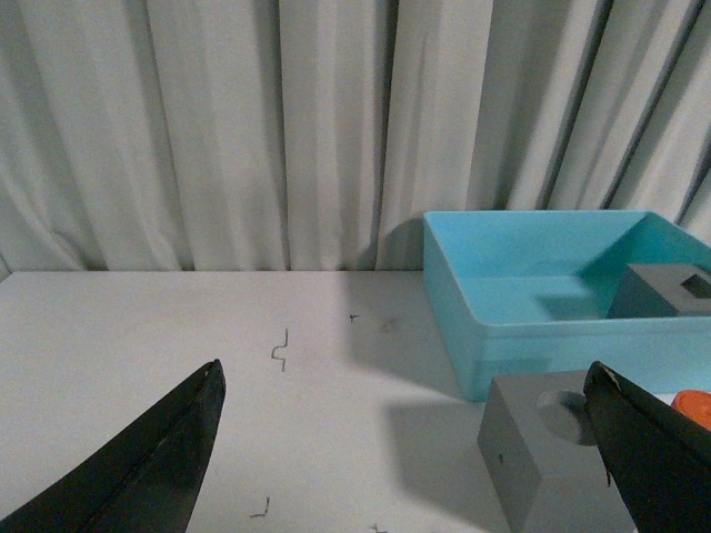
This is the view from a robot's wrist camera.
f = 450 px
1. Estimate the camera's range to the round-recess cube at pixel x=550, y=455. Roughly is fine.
0.28 m.
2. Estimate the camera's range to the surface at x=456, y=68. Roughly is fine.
0.47 m.
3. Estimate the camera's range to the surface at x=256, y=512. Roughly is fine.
0.34 m.
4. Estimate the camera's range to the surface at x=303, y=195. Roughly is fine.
0.56 m.
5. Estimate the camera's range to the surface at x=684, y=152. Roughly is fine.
0.55 m.
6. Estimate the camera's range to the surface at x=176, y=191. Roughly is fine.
0.56 m.
